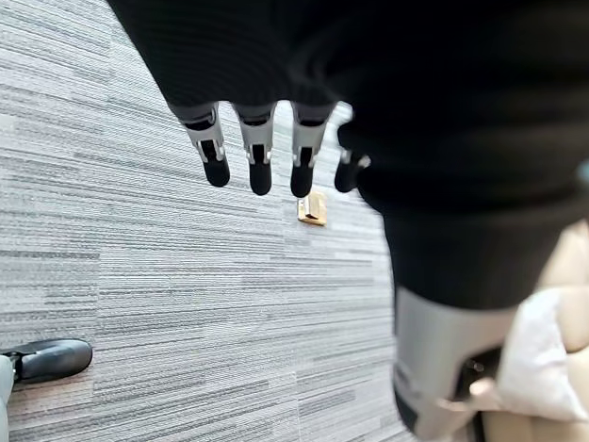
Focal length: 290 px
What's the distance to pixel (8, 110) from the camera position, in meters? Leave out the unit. 0.537
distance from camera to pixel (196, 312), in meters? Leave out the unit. 0.636
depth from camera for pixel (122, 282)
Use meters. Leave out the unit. 0.570
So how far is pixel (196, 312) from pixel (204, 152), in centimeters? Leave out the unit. 56.1
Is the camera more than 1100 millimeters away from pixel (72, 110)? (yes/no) No
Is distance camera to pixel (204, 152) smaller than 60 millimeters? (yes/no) No
